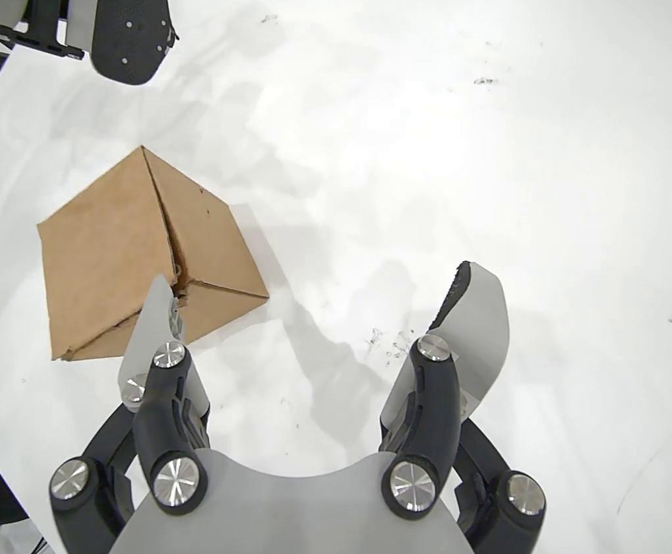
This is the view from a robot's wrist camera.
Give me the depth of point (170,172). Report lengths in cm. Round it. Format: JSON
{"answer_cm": 16}

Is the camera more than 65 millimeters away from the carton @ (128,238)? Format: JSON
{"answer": true}

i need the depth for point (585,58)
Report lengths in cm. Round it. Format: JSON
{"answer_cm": 18}

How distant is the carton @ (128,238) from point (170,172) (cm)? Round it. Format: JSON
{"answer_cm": 5}

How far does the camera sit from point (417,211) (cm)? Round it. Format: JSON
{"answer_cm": 19}

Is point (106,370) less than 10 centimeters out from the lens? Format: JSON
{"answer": false}

